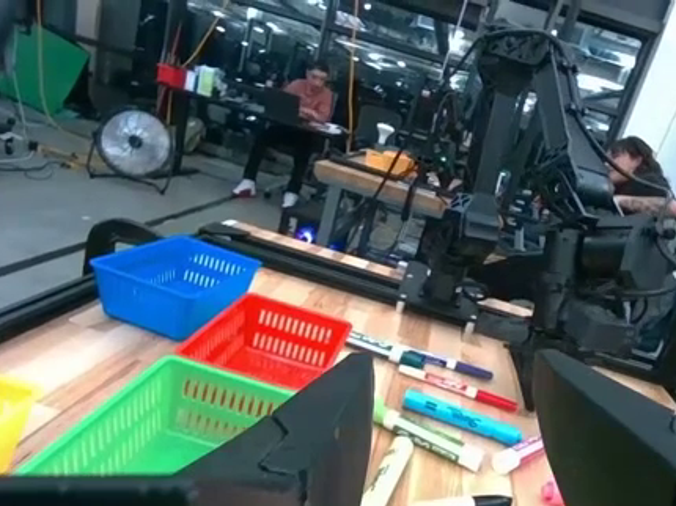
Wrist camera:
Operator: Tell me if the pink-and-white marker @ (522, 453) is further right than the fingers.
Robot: Yep.
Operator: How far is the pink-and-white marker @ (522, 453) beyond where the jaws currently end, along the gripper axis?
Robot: 299 mm.
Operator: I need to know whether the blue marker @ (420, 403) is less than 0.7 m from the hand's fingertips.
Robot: Yep.
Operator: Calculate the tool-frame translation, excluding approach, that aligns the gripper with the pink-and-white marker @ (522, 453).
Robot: 92 mm right; 253 mm down.
